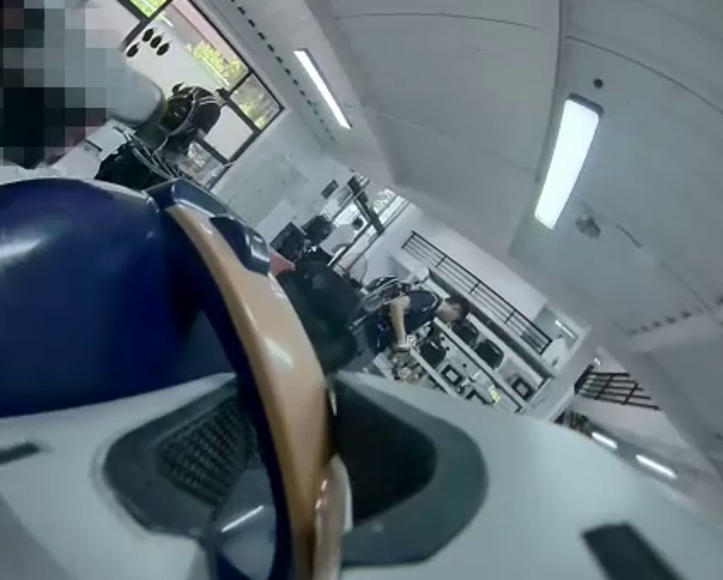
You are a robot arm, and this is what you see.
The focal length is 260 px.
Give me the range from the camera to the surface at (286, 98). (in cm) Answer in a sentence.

The surface at (286, 98) appears at a camera distance of 333.5 cm.

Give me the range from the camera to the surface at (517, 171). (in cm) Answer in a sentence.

The surface at (517, 171) appears at a camera distance of 201.6 cm.

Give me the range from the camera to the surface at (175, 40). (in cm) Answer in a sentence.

The surface at (175, 40) appears at a camera distance of 183.9 cm.

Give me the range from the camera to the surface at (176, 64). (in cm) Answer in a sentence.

The surface at (176, 64) appears at a camera distance of 209.6 cm.

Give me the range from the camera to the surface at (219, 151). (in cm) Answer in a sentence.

The surface at (219, 151) appears at a camera distance of 352.6 cm.

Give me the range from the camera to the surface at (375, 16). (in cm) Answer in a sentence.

The surface at (375, 16) appears at a camera distance of 137.1 cm.

